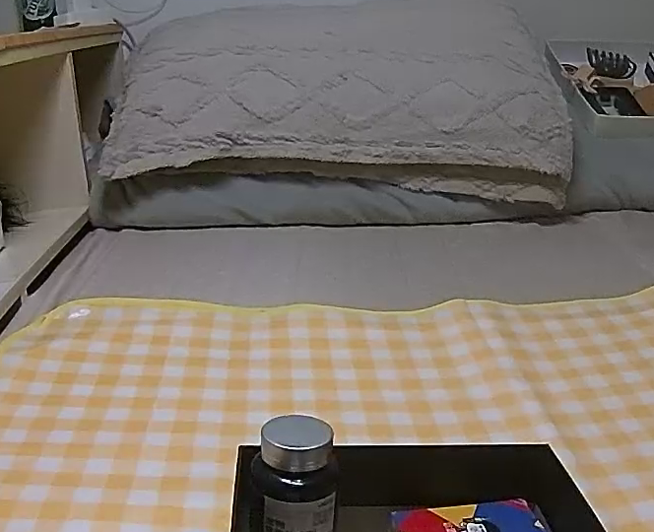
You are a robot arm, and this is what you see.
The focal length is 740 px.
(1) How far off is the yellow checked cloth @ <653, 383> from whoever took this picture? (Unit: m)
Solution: 0.649 metres.
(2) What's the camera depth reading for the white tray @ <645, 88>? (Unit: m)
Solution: 1.255 metres.
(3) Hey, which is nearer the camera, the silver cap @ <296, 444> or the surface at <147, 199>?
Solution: The silver cap @ <296, 444>.
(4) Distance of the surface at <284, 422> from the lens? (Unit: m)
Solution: 0.414 metres.
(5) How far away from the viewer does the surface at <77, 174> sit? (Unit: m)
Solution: 1.122 metres.
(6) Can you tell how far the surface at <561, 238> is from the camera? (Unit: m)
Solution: 1.068 metres.
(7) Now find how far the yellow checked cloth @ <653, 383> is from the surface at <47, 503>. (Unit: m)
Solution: 0.546 metres.
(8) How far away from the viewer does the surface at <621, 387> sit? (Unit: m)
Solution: 0.645 metres.
